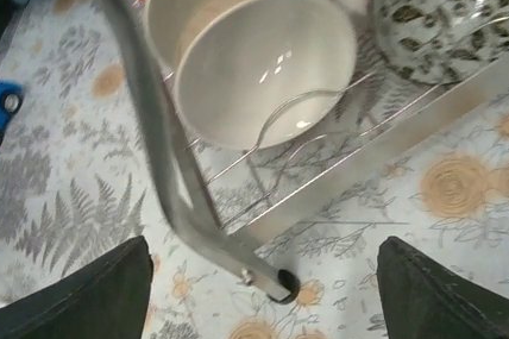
Question: What's the range from the camera to the white bowl at (272, 54), in m?
Answer: About 0.329 m from the camera.

Question: Please work out how wide the white bowl at (272, 54) is. In m, please.
Answer: The white bowl at (272, 54): about 0.113 m.

